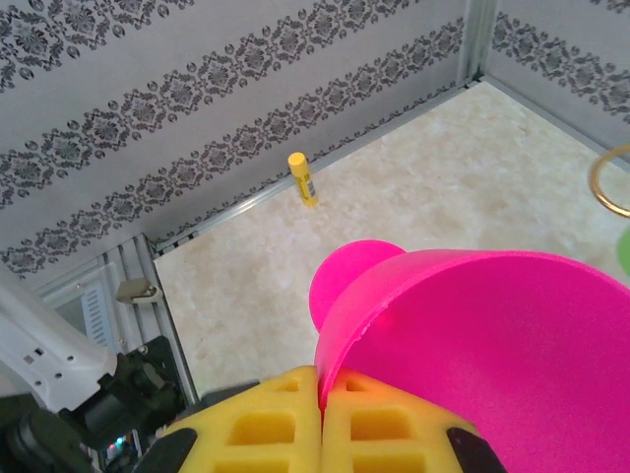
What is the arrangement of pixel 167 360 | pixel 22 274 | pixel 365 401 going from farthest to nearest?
pixel 22 274
pixel 167 360
pixel 365 401

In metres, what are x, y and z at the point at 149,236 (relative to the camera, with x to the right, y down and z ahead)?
(-0.310, -0.007, 0.720)

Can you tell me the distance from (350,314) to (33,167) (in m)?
0.609

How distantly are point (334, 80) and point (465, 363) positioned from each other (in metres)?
0.623

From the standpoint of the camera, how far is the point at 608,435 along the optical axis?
10.7 cm

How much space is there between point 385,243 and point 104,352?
1.096ft

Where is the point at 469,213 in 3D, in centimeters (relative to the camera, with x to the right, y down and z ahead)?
(23.6, -4.2, 59.3)

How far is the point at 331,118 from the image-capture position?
0.729 m

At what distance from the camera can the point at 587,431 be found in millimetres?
111

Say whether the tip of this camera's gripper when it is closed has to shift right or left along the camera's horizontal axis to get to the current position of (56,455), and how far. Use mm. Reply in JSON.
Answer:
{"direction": "left", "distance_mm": 148}

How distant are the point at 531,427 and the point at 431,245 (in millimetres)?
467

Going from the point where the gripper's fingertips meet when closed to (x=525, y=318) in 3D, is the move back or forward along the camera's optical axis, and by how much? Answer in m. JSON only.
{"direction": "forward", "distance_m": 0.028}

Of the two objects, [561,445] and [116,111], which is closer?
[561,445]

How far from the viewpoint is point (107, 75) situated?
49.8cm

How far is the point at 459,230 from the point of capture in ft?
1.906

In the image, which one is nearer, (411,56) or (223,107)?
(223,107)

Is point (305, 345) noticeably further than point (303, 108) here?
No

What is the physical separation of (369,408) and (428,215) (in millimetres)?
565

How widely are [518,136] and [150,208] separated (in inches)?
25.50

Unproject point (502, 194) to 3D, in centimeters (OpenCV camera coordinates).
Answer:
(29.1, -7.2, 59.9)

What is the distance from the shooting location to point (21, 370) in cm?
35.5

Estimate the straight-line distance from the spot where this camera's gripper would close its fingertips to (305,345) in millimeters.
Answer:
451

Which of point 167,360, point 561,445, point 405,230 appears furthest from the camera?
point 405,230

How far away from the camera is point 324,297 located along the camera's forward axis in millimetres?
230

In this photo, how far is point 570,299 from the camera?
106 mm

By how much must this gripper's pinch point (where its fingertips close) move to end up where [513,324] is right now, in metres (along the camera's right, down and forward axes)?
(0.064, -0.008, 0.032)

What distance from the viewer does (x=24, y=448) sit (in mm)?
212
